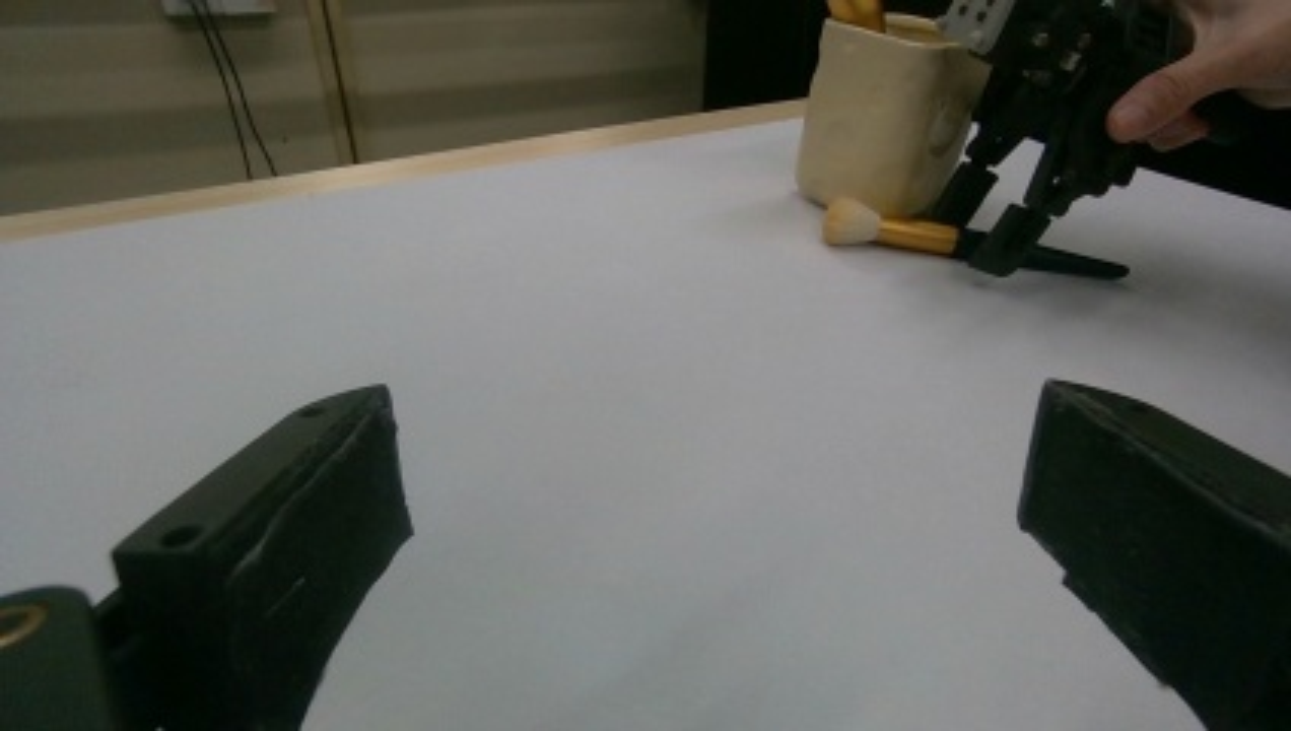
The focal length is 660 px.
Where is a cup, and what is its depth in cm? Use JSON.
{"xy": [884, 117], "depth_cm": 37.5}
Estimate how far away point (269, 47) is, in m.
1.238
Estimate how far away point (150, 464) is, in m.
0.224
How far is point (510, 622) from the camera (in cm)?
18.6
